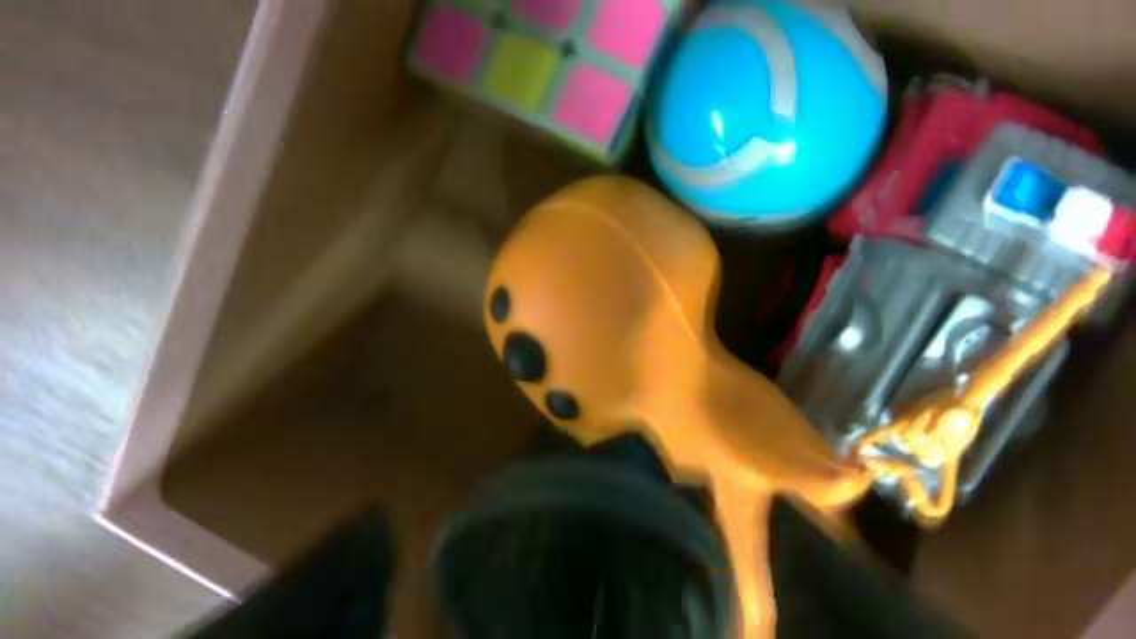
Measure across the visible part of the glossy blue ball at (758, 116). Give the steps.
Physical size ≈ 5.5 cm
Edge pixels: (646, 116), (884, 116)
Size in pixels = 884 - 646 = 238 px
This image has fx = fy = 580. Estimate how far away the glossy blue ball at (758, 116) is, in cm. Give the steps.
Depth = focal length · physical size / size in pixels = 580 · 5.5 / 238 = 13.4 cm
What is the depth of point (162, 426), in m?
0.124
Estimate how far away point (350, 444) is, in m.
0.187
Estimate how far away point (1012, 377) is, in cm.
11.4
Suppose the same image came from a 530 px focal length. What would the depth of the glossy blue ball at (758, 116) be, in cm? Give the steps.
Depth = focal length · physical size / size in pixels = 530 · 5.5 / 238 = 12.2 cm
